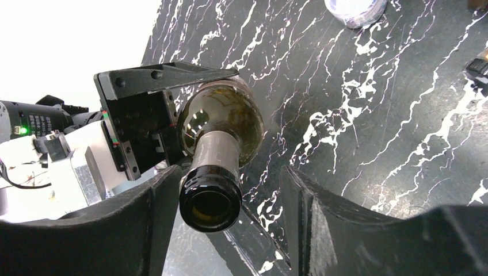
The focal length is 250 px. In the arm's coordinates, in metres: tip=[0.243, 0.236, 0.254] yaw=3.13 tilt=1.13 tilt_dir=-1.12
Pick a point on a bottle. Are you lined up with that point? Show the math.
Bottle: pixel (221, 127)
Spot straight below the gripper: (231, 170)
Gap right in the picture ≈ -0.031 m
Gap up in the picture ≈ 0.030 m
Picture right, in the arm's axes = (cos(yaw), sin(yaw)) = (cos(3.13), sin(3.13)) = (-1.000, 0.012)
Picture up, in the arm's axes = (-sin(yaw), cos(yaw)) = (-0.012, -1.000)
Move = gap right × picture right + gap up × picture up = -0.031 × (-1.000, 0.012) + 0.030 × (-0.012, -1.000) = (0.031, -0.030) m
New position = tip + move = (0.243, 0.236) + (0.031, -0.030) = (0.274, 0.206) m
Distance to move = √(0.031² + (-0.030)²) = 0.043 m
Lined up (within 0.02 m)? 0.043 ≥ 0.02, so no
